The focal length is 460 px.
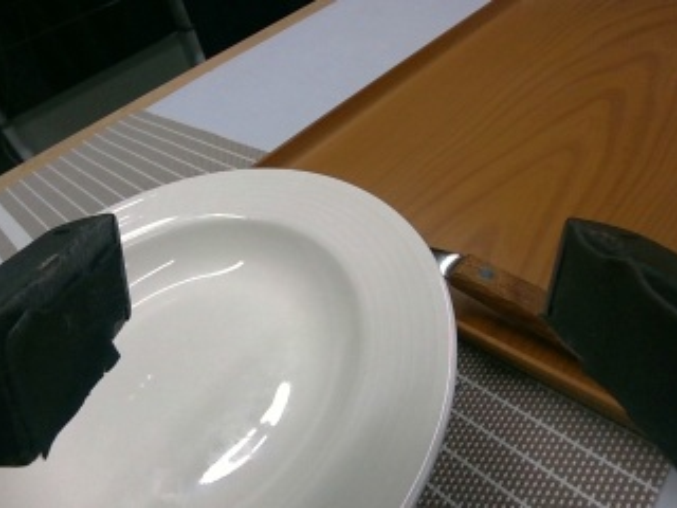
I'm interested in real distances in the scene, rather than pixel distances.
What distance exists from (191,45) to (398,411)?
6.262 feet

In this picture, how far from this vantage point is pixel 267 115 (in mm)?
366

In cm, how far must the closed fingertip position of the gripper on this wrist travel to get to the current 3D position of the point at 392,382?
5.6

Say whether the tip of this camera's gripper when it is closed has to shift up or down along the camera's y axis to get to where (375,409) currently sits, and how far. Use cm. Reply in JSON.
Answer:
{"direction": "down", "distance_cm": 5.0}

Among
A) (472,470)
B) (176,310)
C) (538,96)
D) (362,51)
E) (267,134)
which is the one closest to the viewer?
(472,470)

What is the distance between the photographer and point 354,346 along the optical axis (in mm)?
160

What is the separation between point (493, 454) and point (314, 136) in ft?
0.717

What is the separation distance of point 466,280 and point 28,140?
1745 millimetres

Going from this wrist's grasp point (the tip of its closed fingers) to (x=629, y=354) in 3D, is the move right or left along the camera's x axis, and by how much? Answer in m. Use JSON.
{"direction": "right", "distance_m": 0.049}

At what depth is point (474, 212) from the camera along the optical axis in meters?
0.222

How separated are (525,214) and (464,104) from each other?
0.119 metres

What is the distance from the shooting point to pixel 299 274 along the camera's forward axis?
198 millimetres

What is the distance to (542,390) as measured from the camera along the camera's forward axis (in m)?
0.158

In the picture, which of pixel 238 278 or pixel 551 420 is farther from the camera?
pixel 238 278

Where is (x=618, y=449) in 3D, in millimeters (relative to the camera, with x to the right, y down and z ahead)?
(82, 58, 141)

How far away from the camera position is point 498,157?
0.252 meters

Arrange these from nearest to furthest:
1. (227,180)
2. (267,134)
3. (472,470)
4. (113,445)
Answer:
1. (472,470)
2. (113,445)
3. (227,180)
4. (267,134)

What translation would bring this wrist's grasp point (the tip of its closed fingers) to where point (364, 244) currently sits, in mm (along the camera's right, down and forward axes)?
(13, 1, 75)

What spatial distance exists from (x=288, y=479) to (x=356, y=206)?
108 mm

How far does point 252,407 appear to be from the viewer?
164mm

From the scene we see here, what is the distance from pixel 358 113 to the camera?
0.321 m

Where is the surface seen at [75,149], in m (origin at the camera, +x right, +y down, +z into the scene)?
(-0.242, -0.096, 0.403)

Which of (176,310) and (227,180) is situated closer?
(176,310)

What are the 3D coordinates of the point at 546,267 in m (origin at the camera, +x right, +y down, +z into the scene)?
(0.083, 0.005, 0.189)

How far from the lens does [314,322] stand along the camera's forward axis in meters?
0.183

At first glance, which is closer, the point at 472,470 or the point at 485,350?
the point at 472,470

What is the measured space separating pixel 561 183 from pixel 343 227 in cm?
11.2
